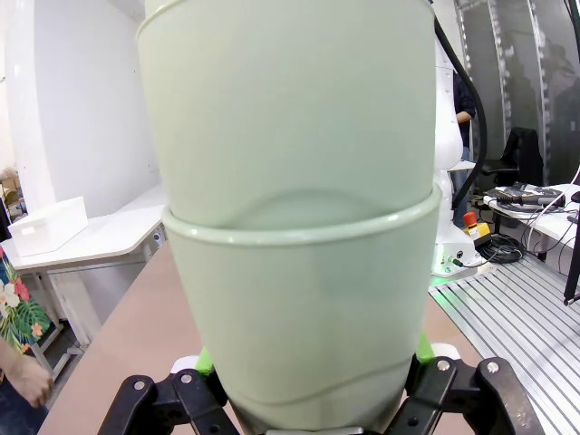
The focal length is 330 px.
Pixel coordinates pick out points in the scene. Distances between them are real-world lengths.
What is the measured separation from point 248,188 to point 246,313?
3.0cm

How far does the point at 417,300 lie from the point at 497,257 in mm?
937

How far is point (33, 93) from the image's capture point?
132.8 centimetres

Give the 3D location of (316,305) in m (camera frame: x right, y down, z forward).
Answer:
(0.004, 0.016, 0.071)

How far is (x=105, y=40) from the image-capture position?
2.16 metres

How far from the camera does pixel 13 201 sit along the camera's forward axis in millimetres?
2129

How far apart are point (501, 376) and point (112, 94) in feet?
10.21

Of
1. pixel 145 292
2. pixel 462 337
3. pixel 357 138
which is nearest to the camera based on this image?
pixel 357 138

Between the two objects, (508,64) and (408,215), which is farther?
(508,64)

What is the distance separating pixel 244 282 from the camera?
0.07 meters

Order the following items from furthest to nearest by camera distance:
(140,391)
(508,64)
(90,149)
(508,64) → (90,149) → (140,391)

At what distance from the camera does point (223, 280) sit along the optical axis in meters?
0.07

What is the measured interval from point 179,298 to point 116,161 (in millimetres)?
2306

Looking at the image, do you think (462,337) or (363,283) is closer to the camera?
(363,283)

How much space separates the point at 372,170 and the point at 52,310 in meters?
2.83

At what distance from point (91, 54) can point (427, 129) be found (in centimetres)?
288.6

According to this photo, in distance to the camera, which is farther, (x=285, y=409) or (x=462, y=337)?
(x=462, y=337)

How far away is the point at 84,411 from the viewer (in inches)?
13.33

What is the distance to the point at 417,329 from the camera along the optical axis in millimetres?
91

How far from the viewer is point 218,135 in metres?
0.06

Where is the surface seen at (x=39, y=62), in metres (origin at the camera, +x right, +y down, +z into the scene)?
(-1.554, -1.042, 1.326)

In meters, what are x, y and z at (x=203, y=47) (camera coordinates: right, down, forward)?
(-0.018, -0.036, 0.054)

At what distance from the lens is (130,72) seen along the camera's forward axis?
274.7 cm
